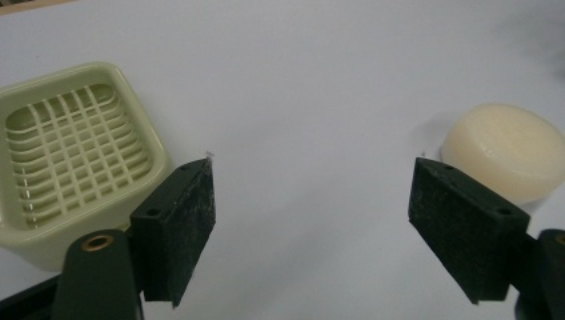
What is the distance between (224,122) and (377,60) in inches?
6.22

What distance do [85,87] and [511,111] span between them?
289 mm

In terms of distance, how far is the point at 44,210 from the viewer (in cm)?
15.3

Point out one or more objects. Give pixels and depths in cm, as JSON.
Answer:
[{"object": "dish", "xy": [73, 154], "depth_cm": 17.8}]

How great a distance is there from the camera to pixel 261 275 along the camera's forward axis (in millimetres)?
153

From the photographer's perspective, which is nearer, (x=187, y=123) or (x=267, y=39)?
(x=187, y=123)

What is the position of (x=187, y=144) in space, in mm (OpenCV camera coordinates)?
(-67, -11, 203)

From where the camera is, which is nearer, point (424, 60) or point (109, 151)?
point (109, 151)

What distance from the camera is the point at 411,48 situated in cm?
28.6

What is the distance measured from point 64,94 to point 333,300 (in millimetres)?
217

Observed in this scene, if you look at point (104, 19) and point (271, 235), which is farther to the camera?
point (104, 19)

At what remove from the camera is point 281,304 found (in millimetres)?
145

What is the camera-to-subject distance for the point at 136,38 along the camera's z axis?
27.6 cm

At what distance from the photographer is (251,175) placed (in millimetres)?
190

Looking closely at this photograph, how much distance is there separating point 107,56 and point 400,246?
0.28 metres

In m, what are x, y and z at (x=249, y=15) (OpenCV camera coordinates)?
(-0.035, -0.156, 0.310)

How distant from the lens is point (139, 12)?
0.995ft

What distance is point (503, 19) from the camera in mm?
331
